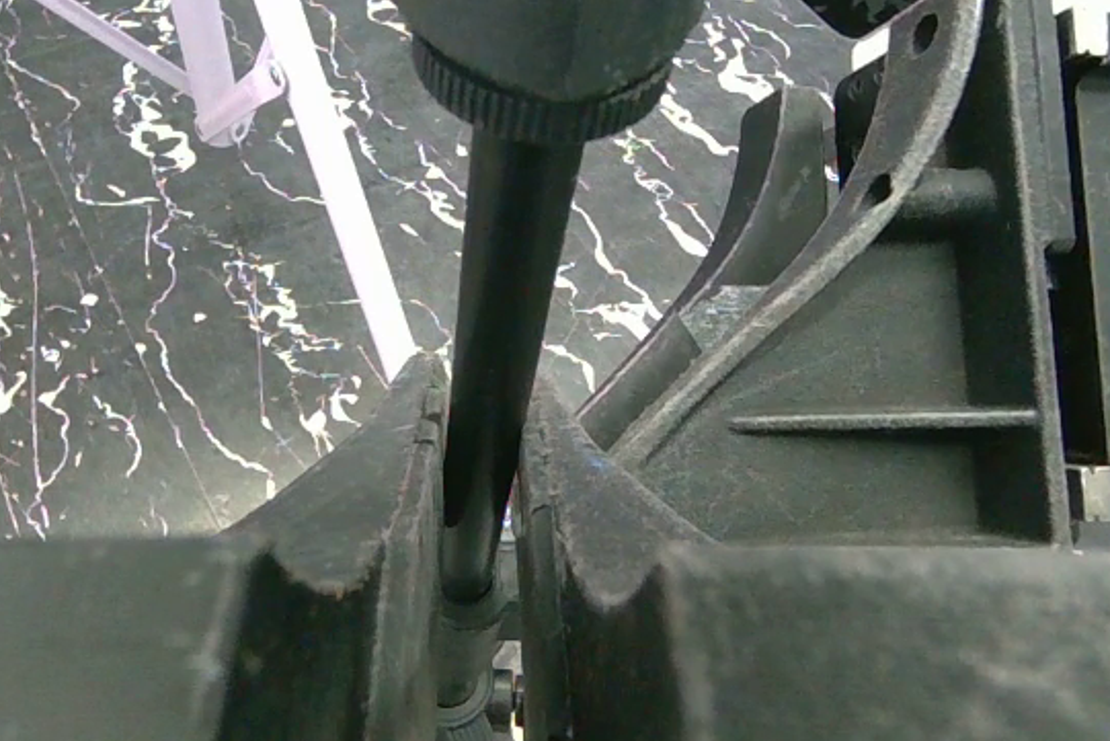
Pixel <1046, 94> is 22.8 centimetres above the floor.
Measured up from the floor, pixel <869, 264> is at 20.4 centimetres.
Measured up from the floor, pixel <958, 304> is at 20.1 centimetres.
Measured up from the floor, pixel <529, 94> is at 27.1 centimetres.
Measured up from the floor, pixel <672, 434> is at 18.9 centimetres.
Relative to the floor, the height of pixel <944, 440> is 19.0 centimetres.
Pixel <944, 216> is 21.2 centimetres above the floor.
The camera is 31.7 centimetres above the floor.
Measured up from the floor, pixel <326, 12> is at 0.0 centimetres.
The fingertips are 18.9 centimetres off the floor.
